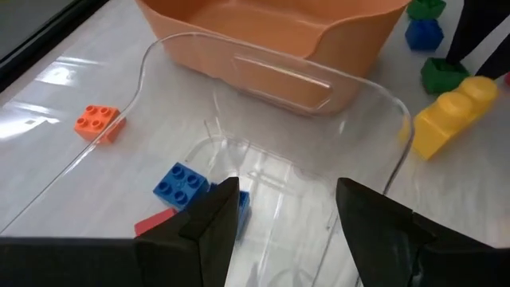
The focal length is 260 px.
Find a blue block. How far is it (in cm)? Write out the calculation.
Pixel: (183, 184)
Edge pixels: (171, 203), (193, 171)
Size in the image = √((193 − 171)² + (203 − 171)²) = 39 px
Actual size ≈ 3.0 cm
Distance from the camera = focal length × actual size / size in the image = 260 × 3.0 / 39 = 20.0 cm
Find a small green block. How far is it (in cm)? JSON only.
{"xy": [443, 76], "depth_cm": 26.9}
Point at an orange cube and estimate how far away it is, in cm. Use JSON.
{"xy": [91, 123], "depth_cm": 24.8}
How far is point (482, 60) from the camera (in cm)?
30.8
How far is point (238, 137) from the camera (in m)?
0.26
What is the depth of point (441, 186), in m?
0.23
